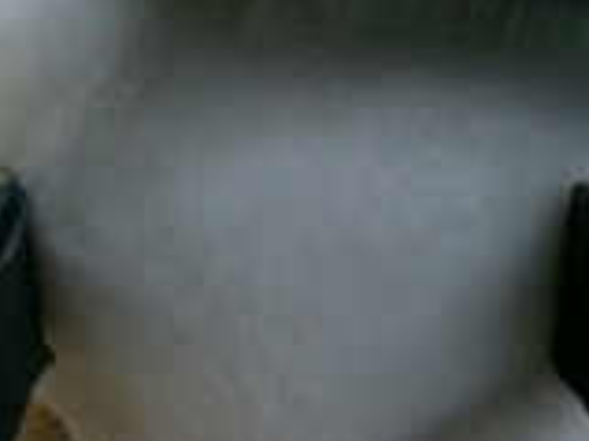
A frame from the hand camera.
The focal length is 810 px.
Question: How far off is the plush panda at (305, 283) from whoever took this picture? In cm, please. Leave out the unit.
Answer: 9.9

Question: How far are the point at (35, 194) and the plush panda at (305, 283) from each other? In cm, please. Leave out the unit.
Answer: 3.4

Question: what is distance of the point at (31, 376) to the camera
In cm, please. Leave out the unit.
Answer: 9.1

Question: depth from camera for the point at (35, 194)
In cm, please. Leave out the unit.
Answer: 9.3

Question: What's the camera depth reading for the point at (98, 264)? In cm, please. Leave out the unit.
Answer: 8.9

